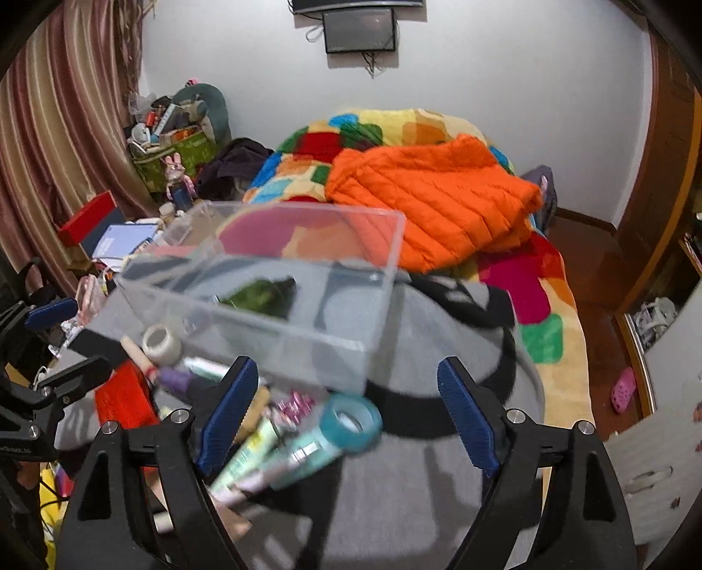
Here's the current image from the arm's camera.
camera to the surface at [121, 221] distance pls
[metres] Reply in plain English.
From the viewpoint of this photo, the surface at [121, 221] is 0.854 m away.
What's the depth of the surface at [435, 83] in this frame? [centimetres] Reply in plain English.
From the viewpoint of this photo, the surface at [435, 83] is 116.8 cm away.
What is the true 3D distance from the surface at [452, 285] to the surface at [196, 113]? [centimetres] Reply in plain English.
The distance separating the surface at [452, 285] and the surface at [196, 113] is roughly 191.4 cm.
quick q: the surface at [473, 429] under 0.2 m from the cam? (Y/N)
Y
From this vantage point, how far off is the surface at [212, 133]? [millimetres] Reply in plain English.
Seen from the camera, the surface at [212, 133] lies at a depth of 1420 mm.
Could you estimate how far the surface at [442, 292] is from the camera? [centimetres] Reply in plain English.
In this image, the depth of the surface at [442, 292] is roughly 25.4 cm.
